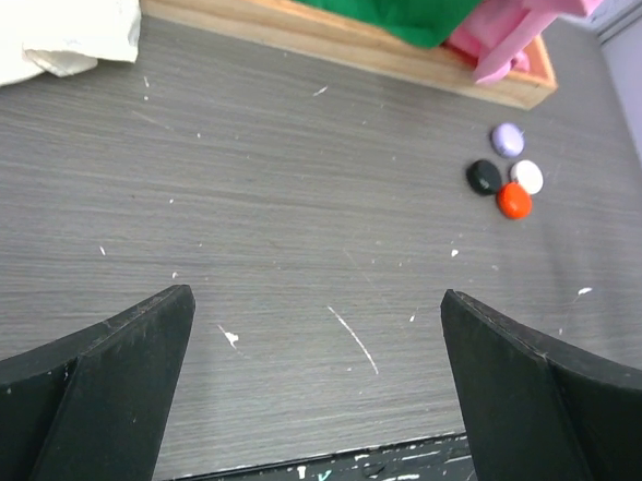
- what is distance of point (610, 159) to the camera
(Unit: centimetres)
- ~74.2 cm.
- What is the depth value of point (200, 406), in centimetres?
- ~32.5 cm.
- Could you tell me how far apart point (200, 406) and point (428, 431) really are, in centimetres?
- ~22.0 cm.
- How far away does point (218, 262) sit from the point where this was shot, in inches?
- ~14.5 in.
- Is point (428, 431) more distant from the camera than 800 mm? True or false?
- False.
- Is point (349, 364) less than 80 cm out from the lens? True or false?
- True.
